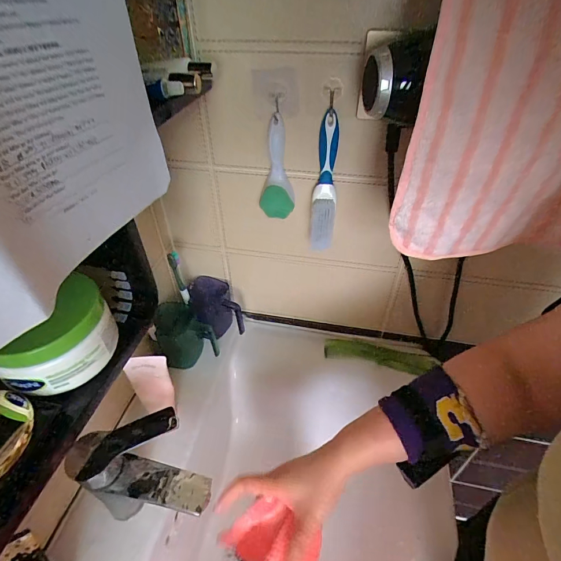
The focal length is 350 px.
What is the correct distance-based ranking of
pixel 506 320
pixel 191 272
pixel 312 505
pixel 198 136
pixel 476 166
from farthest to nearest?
pixel 191 272, pixel 506 320, pixel 198 136, pixel 312 505, pixel 476 166

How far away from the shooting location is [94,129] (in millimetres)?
200

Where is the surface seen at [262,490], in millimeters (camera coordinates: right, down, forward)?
(-21, 237, 391)

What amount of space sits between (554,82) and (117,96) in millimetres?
285

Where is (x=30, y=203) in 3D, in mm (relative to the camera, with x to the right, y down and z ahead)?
(-121, -37, 168)

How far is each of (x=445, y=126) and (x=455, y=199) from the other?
61 mm

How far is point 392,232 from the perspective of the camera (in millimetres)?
341

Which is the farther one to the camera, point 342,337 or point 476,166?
point 342,337

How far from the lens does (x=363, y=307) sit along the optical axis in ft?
2.11

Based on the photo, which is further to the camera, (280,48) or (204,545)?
(204,545)

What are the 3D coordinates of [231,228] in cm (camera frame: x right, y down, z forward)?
(-8.4, -8.8, 59.0)

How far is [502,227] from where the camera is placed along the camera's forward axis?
0.32 m

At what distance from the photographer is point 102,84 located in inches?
7.81

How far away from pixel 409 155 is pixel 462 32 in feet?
0.28

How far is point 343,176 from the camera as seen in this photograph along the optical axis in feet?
1.58

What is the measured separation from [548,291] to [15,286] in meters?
0.65

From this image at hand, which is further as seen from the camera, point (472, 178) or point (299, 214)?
point (299, 214)

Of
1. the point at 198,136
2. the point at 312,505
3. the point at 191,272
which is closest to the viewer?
the point at 312,505

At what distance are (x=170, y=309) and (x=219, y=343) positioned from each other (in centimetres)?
10.7

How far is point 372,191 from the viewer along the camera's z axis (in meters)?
0.49

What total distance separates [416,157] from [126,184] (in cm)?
22.5

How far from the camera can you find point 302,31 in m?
0.36

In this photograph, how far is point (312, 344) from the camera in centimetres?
67.0
